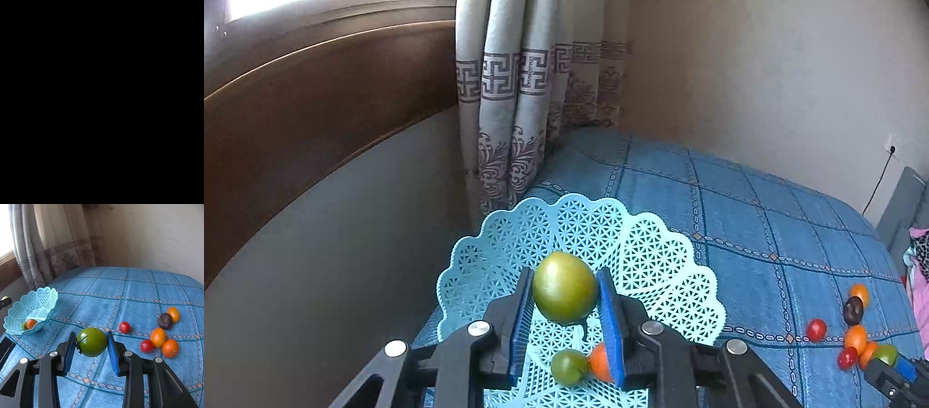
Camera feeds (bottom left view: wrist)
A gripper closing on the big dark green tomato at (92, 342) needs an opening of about 3.2cm.
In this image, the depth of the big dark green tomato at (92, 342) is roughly 9.9cm.
